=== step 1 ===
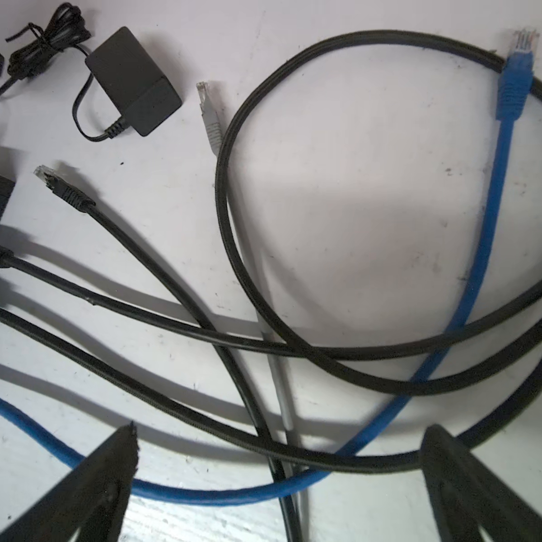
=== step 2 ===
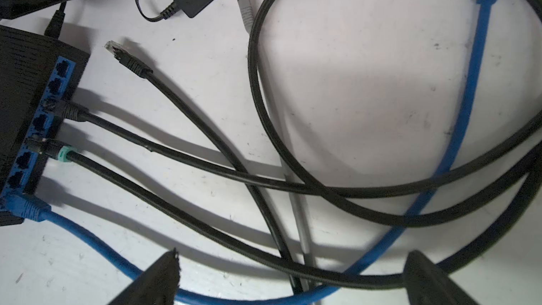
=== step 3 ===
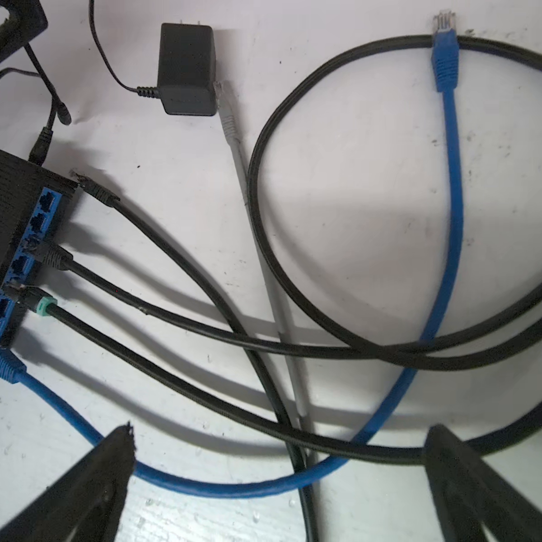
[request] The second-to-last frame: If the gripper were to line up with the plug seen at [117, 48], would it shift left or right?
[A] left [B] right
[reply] A
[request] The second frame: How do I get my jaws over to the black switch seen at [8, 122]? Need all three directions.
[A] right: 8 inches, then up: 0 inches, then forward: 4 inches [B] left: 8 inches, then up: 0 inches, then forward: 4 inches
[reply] B
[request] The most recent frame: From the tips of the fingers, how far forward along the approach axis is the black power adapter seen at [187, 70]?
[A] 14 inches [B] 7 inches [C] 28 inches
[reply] B
